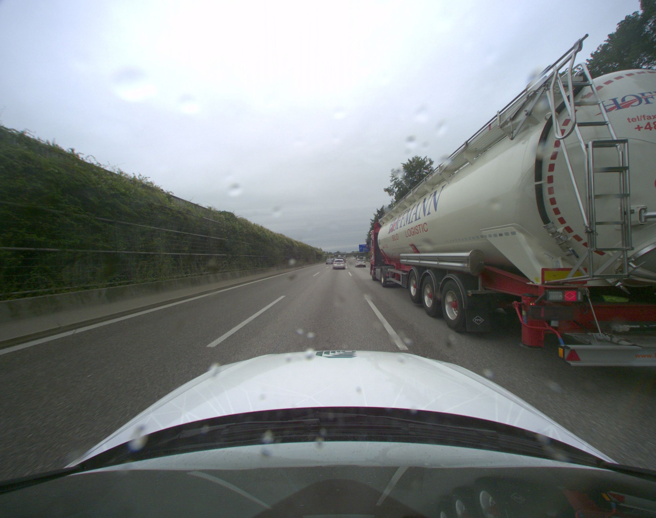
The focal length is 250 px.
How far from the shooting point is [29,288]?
19.1 feet

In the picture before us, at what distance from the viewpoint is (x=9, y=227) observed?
5.52m

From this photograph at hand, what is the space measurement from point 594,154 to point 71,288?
1052 cm

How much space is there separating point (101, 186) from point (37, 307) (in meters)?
3.80

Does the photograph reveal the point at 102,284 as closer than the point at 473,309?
No

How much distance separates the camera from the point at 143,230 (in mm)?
9207

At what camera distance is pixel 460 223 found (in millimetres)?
4746

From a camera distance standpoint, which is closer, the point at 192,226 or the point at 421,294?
the point at 421,294

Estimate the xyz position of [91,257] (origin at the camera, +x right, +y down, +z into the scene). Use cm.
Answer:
(-748, -1, 761)

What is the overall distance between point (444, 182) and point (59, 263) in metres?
10.3

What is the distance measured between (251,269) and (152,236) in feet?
29.4

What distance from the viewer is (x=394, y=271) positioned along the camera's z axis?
33.7 feet

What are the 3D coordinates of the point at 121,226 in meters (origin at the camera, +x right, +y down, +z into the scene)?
(-7.44, -1.09, 8.66)

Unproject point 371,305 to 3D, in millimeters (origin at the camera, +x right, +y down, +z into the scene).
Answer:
(1257, 1522, 7927)

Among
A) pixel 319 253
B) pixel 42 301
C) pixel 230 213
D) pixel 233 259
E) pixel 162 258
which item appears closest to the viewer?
pixel 42 301

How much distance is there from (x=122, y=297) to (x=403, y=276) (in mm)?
9970

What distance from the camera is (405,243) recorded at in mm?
8897

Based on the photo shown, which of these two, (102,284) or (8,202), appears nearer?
(8,202)

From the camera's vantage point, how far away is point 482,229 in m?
4.16

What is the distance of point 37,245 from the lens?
6.03 m

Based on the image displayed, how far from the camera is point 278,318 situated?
637cm

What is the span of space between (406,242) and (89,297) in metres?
9.47

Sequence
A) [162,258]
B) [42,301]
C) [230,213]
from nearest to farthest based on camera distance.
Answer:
[42,301] → [162,258] → [230,213]
